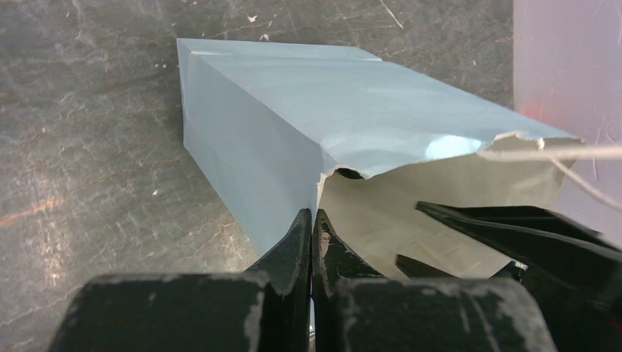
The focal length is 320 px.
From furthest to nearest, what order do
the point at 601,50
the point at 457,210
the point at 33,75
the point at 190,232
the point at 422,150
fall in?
the point at 601,50, the point at 190,232, the point at 33,75, the point at 457,210, the point at 422,150

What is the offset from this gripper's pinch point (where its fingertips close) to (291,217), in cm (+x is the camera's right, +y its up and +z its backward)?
(-1.0, -0.1, -0.6)

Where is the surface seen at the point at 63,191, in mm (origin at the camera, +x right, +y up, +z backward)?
(-233, -13, -290)

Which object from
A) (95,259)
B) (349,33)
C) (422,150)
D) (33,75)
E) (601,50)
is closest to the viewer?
(422,150)

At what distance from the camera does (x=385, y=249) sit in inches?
9.49

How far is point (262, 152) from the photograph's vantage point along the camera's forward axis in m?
0.172

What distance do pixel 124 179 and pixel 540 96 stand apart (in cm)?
79.8

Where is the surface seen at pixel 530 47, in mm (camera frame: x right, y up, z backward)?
(468, 283, -685)

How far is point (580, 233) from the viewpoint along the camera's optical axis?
15.6cm

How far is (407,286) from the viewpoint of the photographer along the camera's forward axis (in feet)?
0.109

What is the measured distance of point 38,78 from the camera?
0.276 m

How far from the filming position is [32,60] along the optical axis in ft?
0.895

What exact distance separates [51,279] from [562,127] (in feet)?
2.870

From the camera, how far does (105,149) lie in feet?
1.001

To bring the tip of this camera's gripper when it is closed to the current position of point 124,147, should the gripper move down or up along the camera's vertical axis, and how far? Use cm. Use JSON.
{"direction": "up", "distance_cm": 4.9}

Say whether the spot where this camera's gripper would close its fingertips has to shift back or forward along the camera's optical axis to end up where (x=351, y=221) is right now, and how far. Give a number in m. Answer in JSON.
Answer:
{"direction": "forward", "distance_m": 0.119}

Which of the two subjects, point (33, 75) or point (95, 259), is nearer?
point (33, 75)

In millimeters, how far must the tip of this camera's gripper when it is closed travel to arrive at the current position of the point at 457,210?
108

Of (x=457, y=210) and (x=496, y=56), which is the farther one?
(x=496, y=56)

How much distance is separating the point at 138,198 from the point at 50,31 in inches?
6.52

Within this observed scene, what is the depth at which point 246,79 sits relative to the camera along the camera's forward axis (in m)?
0.199

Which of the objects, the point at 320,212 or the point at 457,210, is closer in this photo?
the point at 320,212

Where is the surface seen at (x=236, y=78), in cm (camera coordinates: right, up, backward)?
(-5.1, 6.3, -20.1)

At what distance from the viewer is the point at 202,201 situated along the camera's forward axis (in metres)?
0.358

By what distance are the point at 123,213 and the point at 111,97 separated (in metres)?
0.114

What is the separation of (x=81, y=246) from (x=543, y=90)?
85.0 cm

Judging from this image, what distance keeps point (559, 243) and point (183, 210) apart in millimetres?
328
